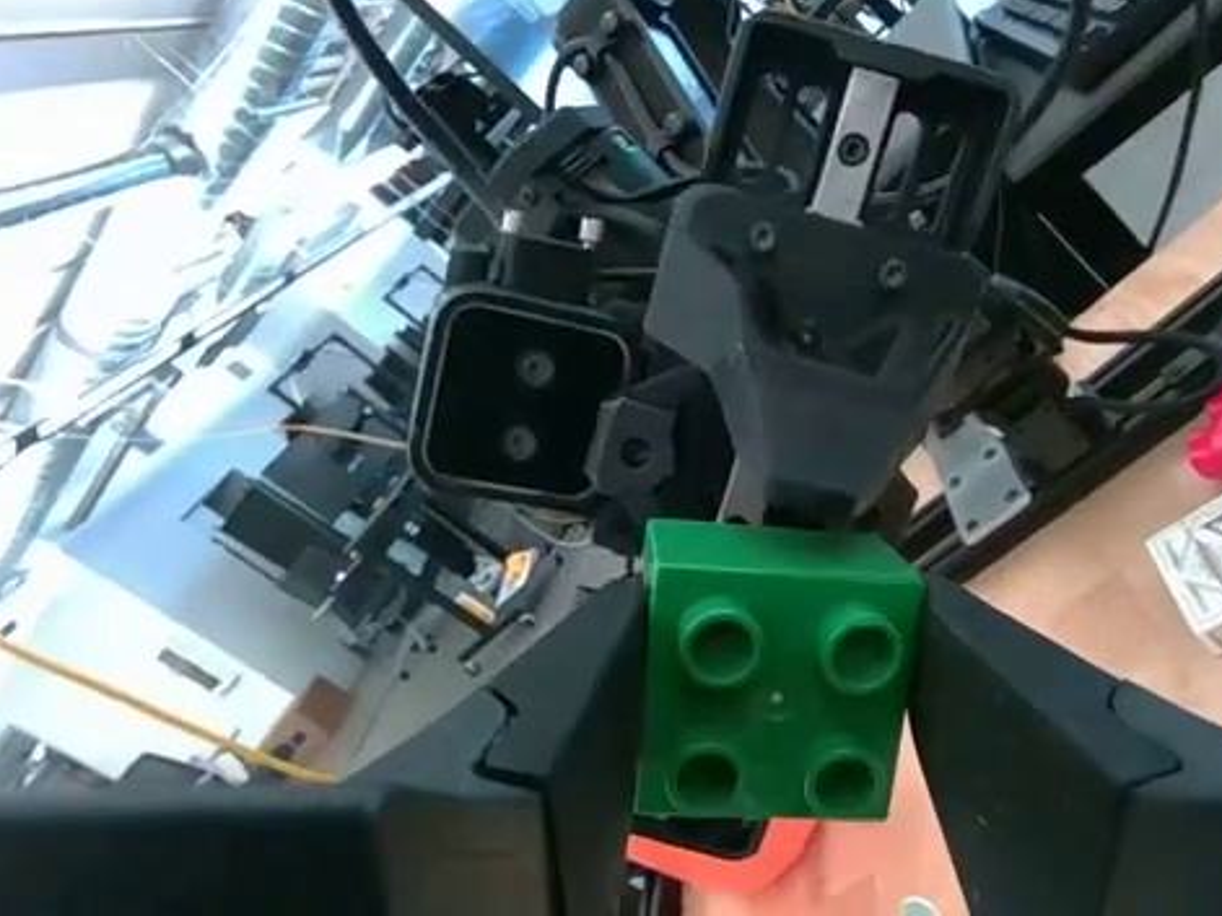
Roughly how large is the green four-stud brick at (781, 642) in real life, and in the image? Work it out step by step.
Actual size ≈ 3.4 cm
Edge pixels: (774, 817), (787, 529)
Apparent size = √((787 − 774)² + (817 − 529)²) = 288 px
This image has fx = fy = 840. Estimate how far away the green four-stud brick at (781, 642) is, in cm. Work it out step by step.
Depth = focal length × actual size ÷ apparent size = 840 × 3.4 ÷ 288 = 9.9 cm
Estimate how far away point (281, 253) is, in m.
5.129
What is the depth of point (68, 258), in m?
4.116
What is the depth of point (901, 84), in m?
0.162
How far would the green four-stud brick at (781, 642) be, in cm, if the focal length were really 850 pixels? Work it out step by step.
Depth = focal length × actual size ÷ apparent size = 850 × 3.4 ÷ 288 = 10.0 cm
